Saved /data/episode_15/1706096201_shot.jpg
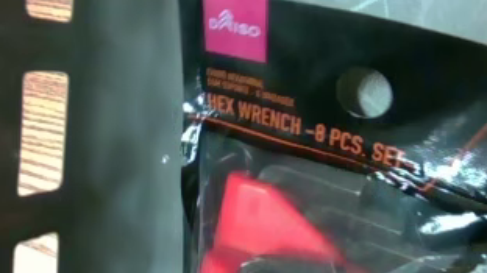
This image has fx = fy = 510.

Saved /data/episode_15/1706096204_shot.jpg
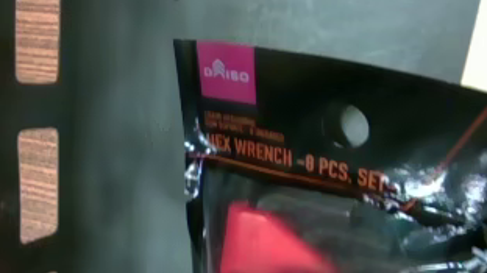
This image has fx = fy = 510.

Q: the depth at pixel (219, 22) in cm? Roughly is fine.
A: 12 cm
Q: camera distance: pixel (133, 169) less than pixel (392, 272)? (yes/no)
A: no
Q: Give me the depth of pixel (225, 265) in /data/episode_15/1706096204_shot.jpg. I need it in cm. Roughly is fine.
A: 11 cm
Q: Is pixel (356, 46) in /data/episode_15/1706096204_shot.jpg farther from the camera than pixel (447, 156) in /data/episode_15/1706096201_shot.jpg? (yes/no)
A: yes
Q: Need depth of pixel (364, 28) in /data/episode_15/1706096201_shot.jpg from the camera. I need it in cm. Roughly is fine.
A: 9 cm
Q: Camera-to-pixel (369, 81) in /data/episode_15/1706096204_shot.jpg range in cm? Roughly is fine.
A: 10 cm
